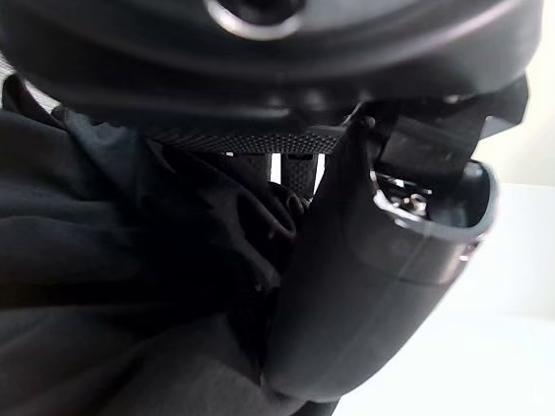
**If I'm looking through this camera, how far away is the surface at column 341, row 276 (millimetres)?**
~71 millimetres

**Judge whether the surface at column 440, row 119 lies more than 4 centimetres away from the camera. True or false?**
True

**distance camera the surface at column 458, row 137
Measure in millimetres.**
~61 millimetres

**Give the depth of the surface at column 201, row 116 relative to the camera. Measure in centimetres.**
~6.4 centimetres

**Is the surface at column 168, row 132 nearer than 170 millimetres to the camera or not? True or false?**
True

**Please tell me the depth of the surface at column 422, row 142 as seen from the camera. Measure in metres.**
~0.062 metres

